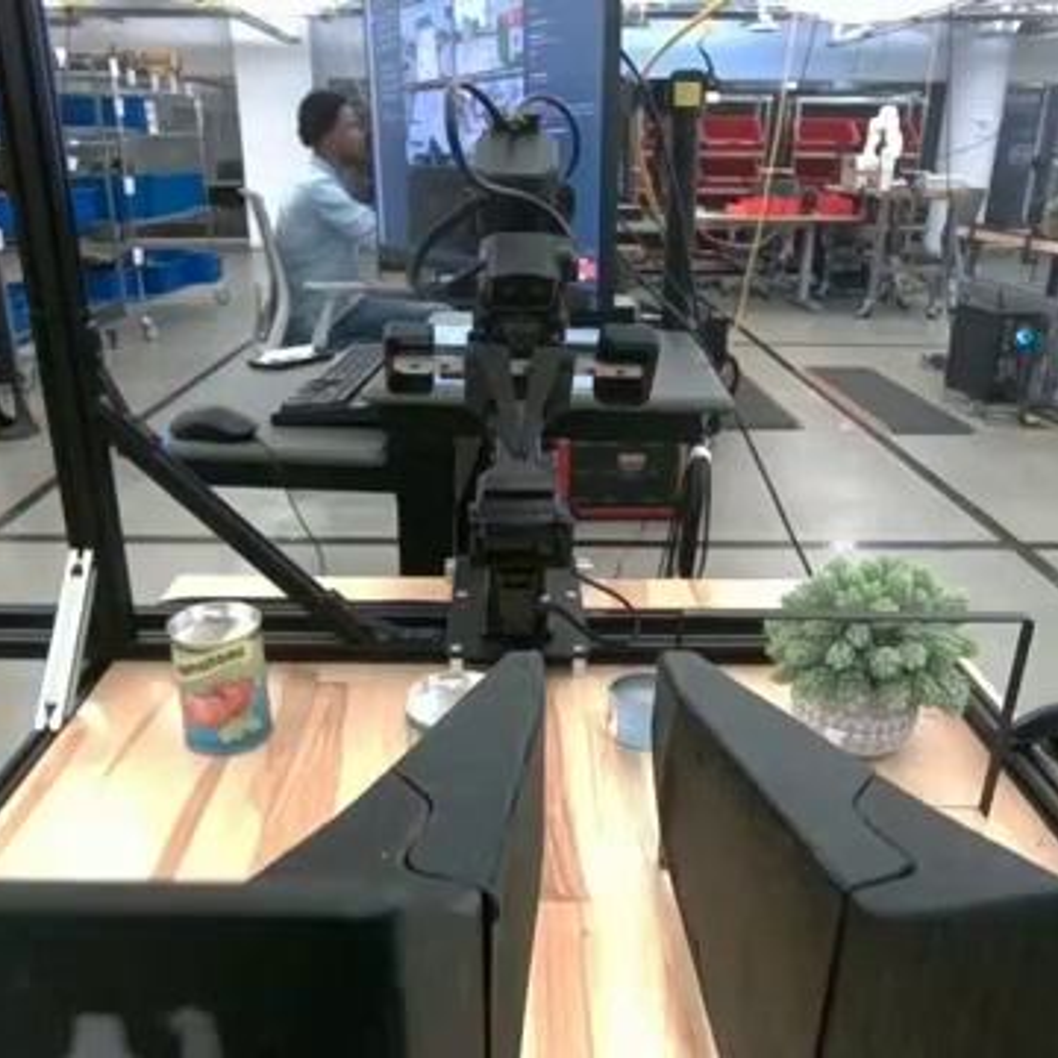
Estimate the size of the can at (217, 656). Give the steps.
True size ≈ 11.8 cm
Opposite edges: (211, 602), (229, 754)
Apparent size = √((229 - 211)² + (754 - 602)²) = 153 px
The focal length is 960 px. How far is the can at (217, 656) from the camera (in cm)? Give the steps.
Distance = focal length · true size / apparent size = 960 · 11.8 / 153 = 74.0 cm
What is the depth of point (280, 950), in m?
0.035
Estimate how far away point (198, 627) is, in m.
0.733
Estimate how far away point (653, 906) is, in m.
0.582
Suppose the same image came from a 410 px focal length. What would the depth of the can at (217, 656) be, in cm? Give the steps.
Distance = focal length · true size / apparent size = 410 · 11.8 / 153 = 31.6 cm
